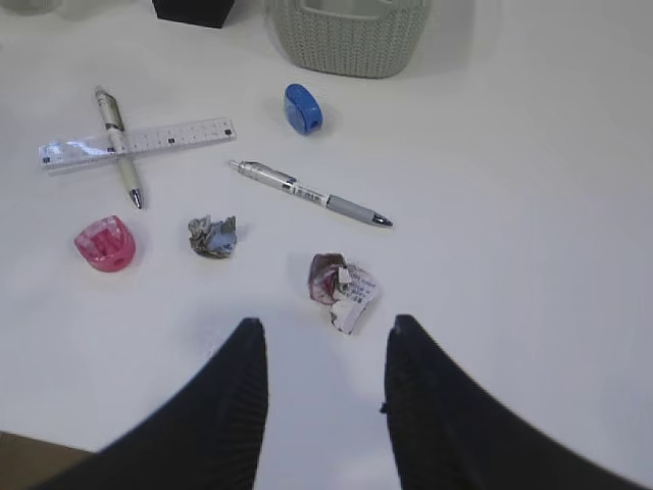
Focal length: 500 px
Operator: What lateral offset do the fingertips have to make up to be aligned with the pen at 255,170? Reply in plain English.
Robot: Something like 5 cm to the left.
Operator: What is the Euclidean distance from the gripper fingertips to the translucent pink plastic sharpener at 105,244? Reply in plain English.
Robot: Roughly 31 cm.
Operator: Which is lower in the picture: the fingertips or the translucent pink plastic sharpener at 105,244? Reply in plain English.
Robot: In the picture, the fingertips appear lower than the translucent pink plastic sharpener at 105,244.
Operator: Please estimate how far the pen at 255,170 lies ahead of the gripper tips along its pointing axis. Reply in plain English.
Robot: I'd say 31 cm.
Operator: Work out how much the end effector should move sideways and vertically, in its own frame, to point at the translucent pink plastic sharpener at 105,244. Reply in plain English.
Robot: It's 16 cm to the left and 10 cm down in the gripper's frame.
